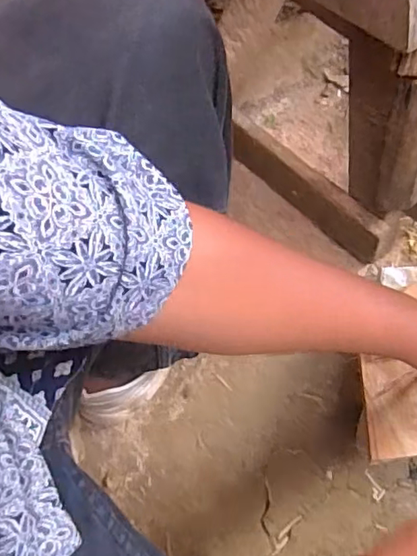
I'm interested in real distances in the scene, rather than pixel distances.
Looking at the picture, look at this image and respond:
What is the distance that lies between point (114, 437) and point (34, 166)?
1.665 feet

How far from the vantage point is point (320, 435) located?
0.655 metres

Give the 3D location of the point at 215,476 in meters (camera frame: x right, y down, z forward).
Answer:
(0.014, 0.236, 0.666)

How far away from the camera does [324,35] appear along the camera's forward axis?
83.5 centimetres

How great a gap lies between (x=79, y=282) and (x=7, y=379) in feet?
0.408

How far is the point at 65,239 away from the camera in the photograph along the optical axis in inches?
10.03

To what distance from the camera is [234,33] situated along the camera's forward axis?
717mm

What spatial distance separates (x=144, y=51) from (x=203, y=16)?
52 millimetres

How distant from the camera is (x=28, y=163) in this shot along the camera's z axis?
24.5 centimetres

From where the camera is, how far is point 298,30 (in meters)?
0.854

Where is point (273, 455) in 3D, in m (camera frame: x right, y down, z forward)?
(0.084, 0.213, 0.660)

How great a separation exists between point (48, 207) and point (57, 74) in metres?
0.112

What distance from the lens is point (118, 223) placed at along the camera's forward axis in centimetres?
27.9

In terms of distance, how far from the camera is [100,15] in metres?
0.315

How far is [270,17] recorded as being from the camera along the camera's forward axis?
74.2cm

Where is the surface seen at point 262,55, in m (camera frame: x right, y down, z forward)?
(0.092, -0.363, 0.856)
